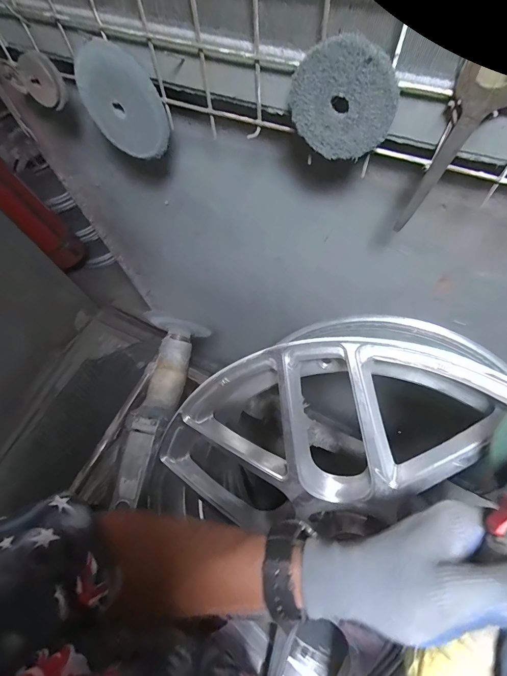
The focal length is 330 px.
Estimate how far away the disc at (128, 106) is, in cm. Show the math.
Edge pixels: (91, 38), (158, 159)
Real size ≈ 15.1 cm
Size in the image = √((158 − 91)² + (159 − 38)²) = 138 px
Depth = focal length × real size ÷ size in the image = 330 × 15.1 ÷ 138 = 36.1 cm
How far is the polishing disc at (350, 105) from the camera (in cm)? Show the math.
Edge pixels: (343, 33), (343, 160)
Real size ≈ 10.1 cm
Size in the image = 160 − 33 = 127 px
Depth = focal length × real size ÷ size in the image = 330 × 10.1 ÷ 127 = 26.2 cm
